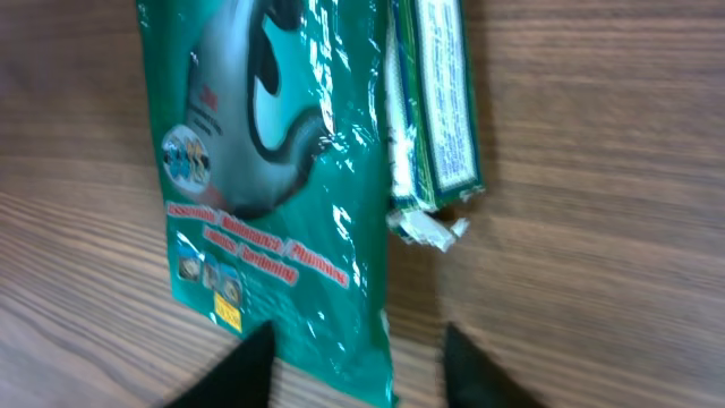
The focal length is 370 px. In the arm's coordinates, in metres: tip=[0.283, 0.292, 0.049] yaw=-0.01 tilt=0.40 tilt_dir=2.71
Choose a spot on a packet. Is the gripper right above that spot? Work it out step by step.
Packet: pixel (265, 66)
Where the gripper would land: (388, 291)
Error right in the picture ≈ -0.044 m
Error up in the picture ≈ 0.070 m
Picture right, in the arm's axes = (cos(yaw), sin(yaw)) = (cos(-0.01), sin(-0.01)) = (1.000, -0.010)
Picture up, in the arm's axes = (-sin(yaw), cos(yaw)) = (0.010, 1.000)
Move = error right * picture right + error up * picture up = -0.044 * (1.000, -0.010) + 0.070 * (0.010, 1.000) = (-0.043, 0.070) m
Target = tip + move = (0.283, 0.292) + (-0.043, 0.070) = (0.240, 0.362) m
Distance to move = sqrt((-0.043)^2 + 0.070^2) = 0.082 m
Lined up (within 0.02 m)? 0.082 >= 0.02, so no
